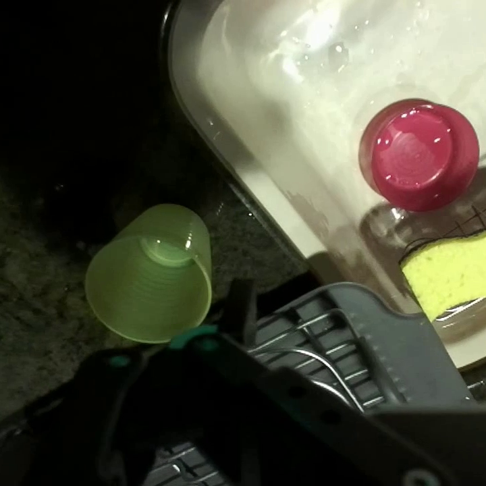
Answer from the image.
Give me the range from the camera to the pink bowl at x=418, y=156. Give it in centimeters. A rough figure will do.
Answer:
58 centimeters
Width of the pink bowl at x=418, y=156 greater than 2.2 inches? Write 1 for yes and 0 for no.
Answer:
1
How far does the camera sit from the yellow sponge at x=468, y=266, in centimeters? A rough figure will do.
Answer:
46 centimeters
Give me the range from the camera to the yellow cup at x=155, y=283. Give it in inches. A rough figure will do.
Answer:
12 inches
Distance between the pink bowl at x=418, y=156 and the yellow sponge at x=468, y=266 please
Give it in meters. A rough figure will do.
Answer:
0.17 meters
